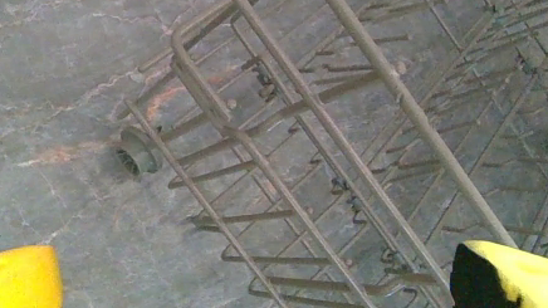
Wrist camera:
Query: What's the fingertip-to-target distance if the target is the dish rack at (355, 110)?
Result: 15.1 in.
